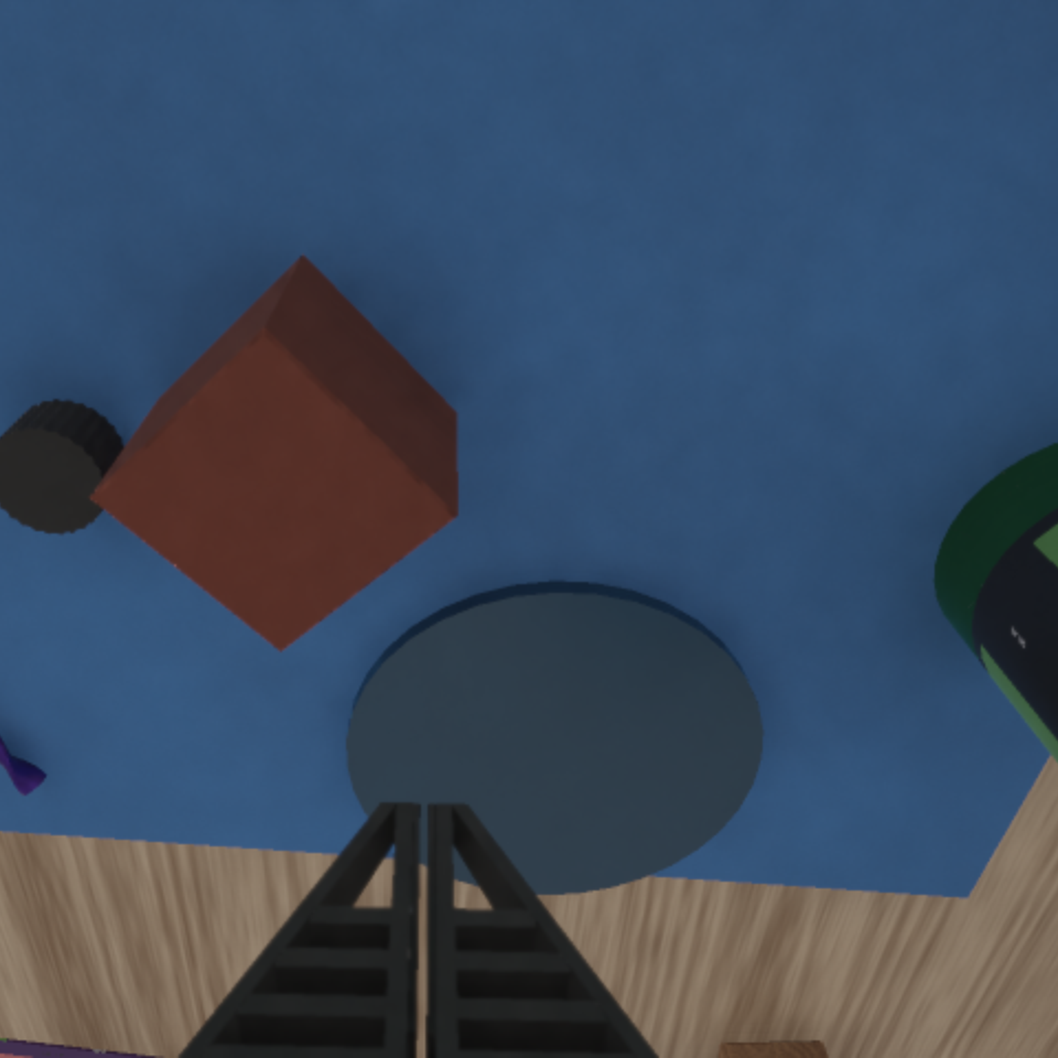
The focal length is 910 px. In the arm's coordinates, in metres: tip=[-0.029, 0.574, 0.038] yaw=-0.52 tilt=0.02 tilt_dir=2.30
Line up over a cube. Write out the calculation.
Cube: at (289, 461)
Spot straight below the gripper: (435, 454)
Error right in the picture: about -0.019 m
Error up in the picture: about 0.018 m
Picture right, in the arm's axes = (cos(yaw), sin(yaw)) = (cos(-0.52), sin(-0.52)) = (0.868, -0.497)
Picture up, in the arm's axes = (-sin(yaw), cos(yaw)) = (0.497, 0.868)
Move = error right * picture right + error up * picture up = -0.019 * (0.868, -0.497) + 0.018 * (0.497, 0.868) = (-0.008, 0.025) m
Goal = tip + move = (-0.029, 0.574) + (-0.008, 0.025) = (-0.037, 0.599) m
Distance to move = sqrt((-0.008)^2 + 0.025^2) = 0.026 m
Lined up before moving (within 0.02 m)? 0.026 >= 0.02, so no
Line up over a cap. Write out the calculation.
Cap: at (54, 466)
Spot straight below the gripper: (435, 454)
Error right in the picture: about -0.064 m
Error up in the picture: about 0.004 m
Picture right, in the arm's axes = (cos(yaw), sin(yaw)) = (cos(-0.52), sin(-0.52)) = (0.868, -0.497)
Picture up, in the arm's axes = (-sin(yaw), cos(yaw)) = (0.497, 0.868)
Move = error right * picture right + error up * picture up = -0.064 * (0.868, -0.497) + 0.004 * (0.497, 0.868) = (-0.054, 0.035) m
Goal = tip + move = (-0.029, 0.574) + (-0.054, 0.035) = (-0.083, 0.609) m
Distance to move = sqrt((-0.054)^2 + 0.035^2) = 0.064 m
Lined up before moving (within 0.02 m)? 0.064 >= 0.02, so no
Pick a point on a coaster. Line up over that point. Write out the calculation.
Coaster: at (560, 730)
Spot straight below the gripper: (435, 454)
Error right in the picture: about 0.028 m
Error up in the picture: about -0.062 m
Picture right, in the arm's axes = (cos(yaw), sin(yaw)) = (cos(-0.52), sin(-0.52)) = (0.868, -0.497)
Picture up, in the arm's axes = (-sin(yaw), cos(yaw)) = (0.497, 0.868)
Move = error right * picture right + error up * picture up = 0.028 * (0.868, -0.497) + (-0.062) * (0.497, 0.868) = (-0.007, -0.068) m
Goal = tip + move = (-0.029, 0.574) + (-0.007, -0.068) = (-0.036, 0.506) m
Distance to move = sqrt((-0.007)^2 + (-0.068)^2) = 0.068 m
Lined up before moving (within 0.02 m)? 0.068 >= 0.02, so no
